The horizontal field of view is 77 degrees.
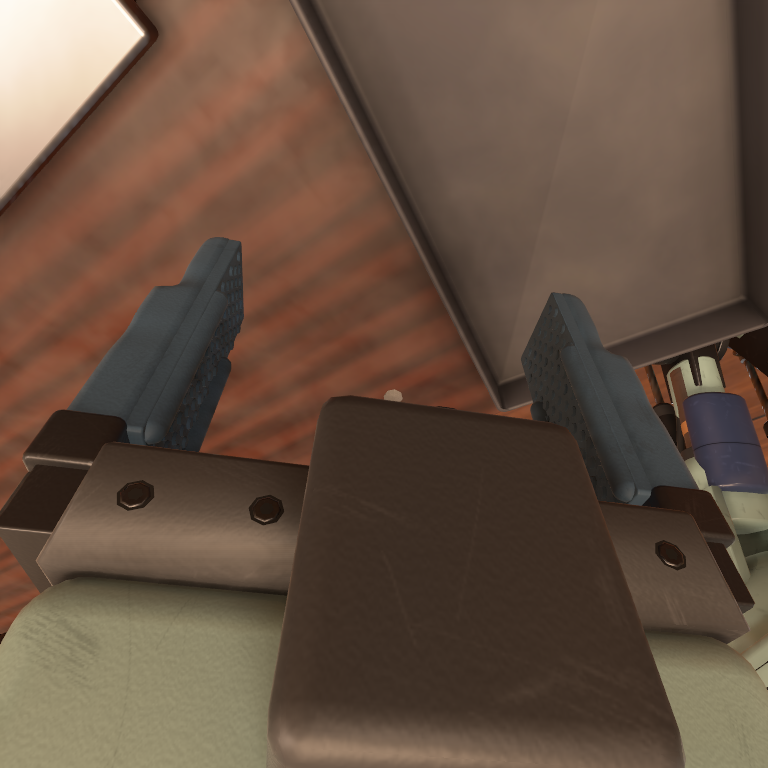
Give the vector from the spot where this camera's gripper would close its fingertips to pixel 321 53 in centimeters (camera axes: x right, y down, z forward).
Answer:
(-2.4, -8.8, 1.1)

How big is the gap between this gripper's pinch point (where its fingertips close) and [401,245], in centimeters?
9.4

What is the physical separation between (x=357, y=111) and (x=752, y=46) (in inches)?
5.59

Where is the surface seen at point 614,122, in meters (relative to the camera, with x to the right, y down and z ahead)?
(0.094, -0.107, 0.199)

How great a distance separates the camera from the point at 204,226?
235 millimetres

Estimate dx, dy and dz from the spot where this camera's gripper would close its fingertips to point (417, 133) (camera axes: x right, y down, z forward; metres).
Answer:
(0.011, -0.079, 0.047)

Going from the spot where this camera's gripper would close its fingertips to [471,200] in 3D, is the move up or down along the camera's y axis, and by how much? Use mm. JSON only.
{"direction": "up", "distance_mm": 58}

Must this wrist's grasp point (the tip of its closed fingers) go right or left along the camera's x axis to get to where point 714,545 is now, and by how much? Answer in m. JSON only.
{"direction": "right", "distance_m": 0.058}

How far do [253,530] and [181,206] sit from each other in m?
0.209

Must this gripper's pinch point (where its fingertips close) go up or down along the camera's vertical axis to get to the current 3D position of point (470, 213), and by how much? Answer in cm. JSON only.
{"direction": "up", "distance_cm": 5.4}

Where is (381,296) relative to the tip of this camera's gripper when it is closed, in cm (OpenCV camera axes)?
(-0.4, -2.1, 10.3)

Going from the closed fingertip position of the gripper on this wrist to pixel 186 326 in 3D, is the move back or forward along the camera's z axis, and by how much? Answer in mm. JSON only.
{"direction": "back", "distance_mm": 46}

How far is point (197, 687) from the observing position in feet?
0.167

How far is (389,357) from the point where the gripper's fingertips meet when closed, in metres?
0.130

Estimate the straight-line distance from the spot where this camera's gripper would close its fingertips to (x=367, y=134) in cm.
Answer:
7.8

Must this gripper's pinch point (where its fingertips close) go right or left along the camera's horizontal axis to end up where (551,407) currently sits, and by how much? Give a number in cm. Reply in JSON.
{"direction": "right", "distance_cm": 4.5}

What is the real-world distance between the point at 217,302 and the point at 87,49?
137 mm

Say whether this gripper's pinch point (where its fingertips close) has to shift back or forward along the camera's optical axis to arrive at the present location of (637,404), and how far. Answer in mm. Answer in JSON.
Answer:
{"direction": "back", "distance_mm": 40}

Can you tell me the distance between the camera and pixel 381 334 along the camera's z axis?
0.275 metres

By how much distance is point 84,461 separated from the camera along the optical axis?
0.079 meters
